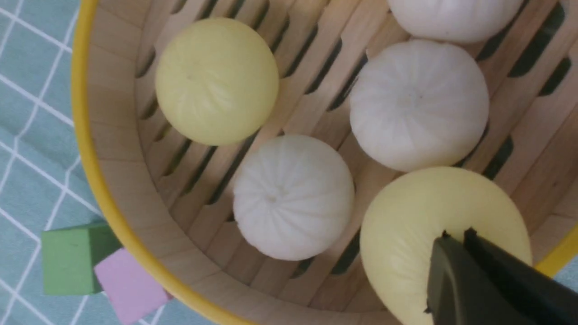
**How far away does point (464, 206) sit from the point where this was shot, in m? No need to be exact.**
0.12 m

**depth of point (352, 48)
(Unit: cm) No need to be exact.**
19 cm

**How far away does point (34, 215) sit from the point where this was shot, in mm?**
281 mm

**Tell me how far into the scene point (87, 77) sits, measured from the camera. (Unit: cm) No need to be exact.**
19 cm

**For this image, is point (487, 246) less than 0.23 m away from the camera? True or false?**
True

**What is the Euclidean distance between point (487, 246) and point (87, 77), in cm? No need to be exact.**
18 cm

